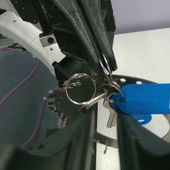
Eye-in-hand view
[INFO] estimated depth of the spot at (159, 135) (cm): 41
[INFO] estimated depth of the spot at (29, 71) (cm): 66
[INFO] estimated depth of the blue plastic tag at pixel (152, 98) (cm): 12
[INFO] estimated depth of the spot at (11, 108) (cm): 58
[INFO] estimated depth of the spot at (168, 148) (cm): 7
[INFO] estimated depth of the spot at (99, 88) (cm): 13
